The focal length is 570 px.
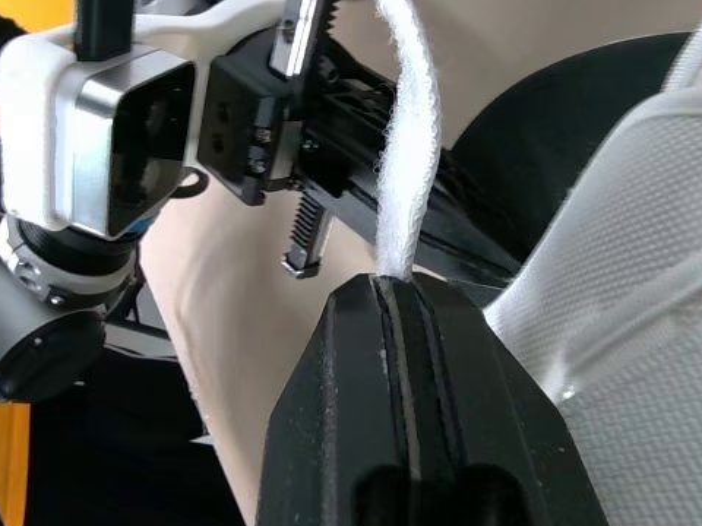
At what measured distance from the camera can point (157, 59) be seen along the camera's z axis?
138 mm

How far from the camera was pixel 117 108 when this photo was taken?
12.1 cm

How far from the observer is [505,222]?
144 millimetres

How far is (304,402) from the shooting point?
0.066 m

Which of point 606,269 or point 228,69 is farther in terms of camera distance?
point 228,69

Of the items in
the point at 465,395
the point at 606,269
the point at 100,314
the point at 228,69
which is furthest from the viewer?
the point at 100,314

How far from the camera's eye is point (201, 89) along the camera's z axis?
15.6cm

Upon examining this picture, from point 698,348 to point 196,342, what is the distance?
0.329m

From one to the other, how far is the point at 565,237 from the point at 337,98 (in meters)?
0.084

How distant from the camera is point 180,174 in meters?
0.167

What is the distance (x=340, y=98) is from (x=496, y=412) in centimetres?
12.0

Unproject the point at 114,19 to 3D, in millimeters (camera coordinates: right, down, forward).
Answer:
(-54, -56, 126)

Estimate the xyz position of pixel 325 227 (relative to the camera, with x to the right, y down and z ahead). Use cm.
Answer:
(-0.9, -1.2, 18.6)

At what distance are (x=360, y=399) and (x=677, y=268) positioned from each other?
56mm

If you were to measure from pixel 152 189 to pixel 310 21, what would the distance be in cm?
6.2

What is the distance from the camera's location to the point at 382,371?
6.6 centimetres

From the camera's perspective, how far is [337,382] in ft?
0.210

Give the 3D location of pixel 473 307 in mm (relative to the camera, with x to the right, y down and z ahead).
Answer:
(16, 6, 77)

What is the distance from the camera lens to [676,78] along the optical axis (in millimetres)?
104

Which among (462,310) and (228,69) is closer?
(462,310)

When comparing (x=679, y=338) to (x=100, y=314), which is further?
(x=100, y=314)

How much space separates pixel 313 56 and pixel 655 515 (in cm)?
12.6

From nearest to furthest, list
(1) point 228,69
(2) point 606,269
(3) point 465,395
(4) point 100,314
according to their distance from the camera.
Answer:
1. (3) point 465,395
2. (2) point 606,269
3. (1) point 228,69
4. (4) point 100,314
